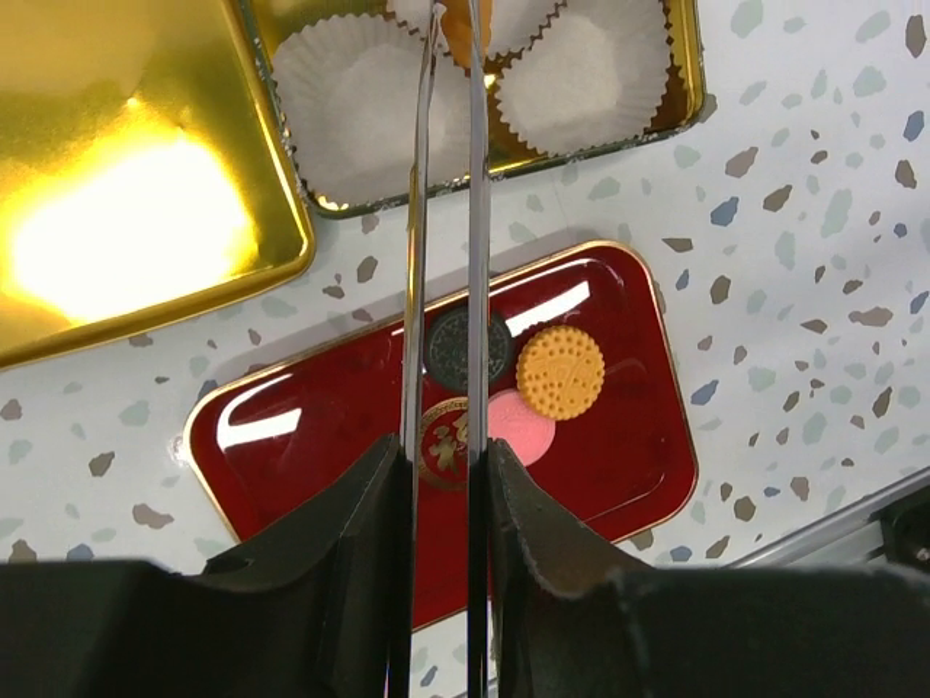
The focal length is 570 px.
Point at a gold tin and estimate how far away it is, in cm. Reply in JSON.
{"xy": [153, 211], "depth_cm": 24.8}
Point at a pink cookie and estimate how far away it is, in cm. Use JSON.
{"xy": [515, 422], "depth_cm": 29.9}
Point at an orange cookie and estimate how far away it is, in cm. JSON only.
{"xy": [560, 367], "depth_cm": 28.8}
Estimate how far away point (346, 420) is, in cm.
29.0
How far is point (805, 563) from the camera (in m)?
0.378
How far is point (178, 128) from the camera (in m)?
0.242
